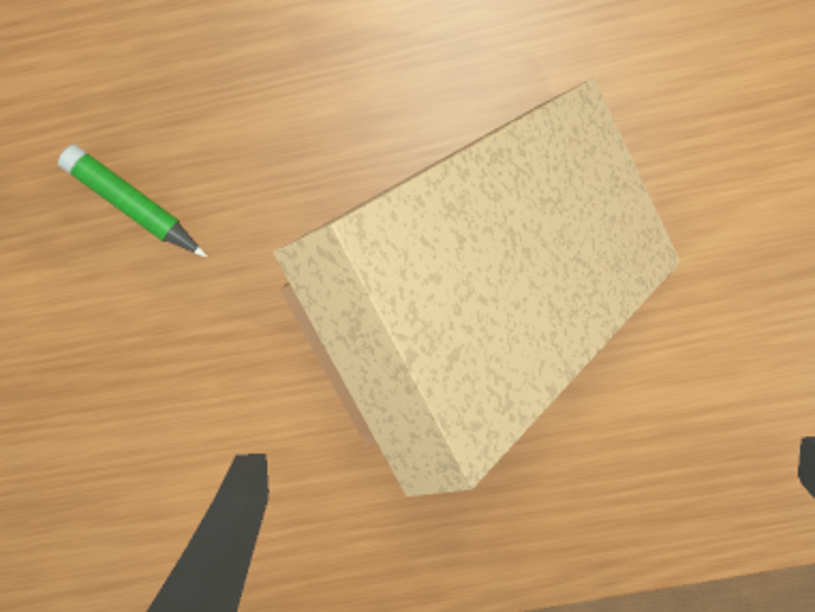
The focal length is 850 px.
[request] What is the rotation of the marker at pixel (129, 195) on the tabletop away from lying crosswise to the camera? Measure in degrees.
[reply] 37
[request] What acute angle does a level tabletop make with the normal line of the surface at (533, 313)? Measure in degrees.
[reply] 38
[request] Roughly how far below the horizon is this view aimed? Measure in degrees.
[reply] 78
